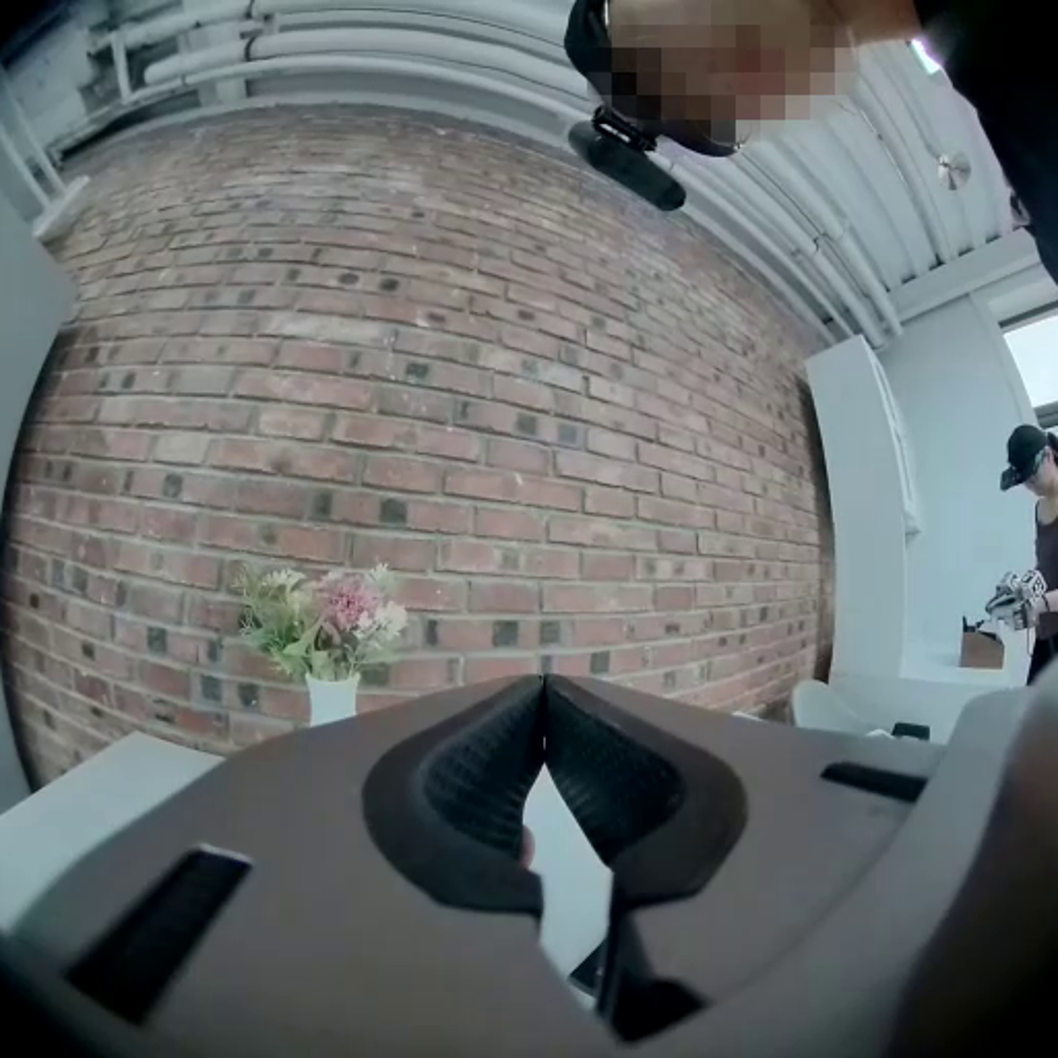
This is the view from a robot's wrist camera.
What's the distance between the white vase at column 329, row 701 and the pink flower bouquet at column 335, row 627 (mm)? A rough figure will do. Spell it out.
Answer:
eighty-six millimetres
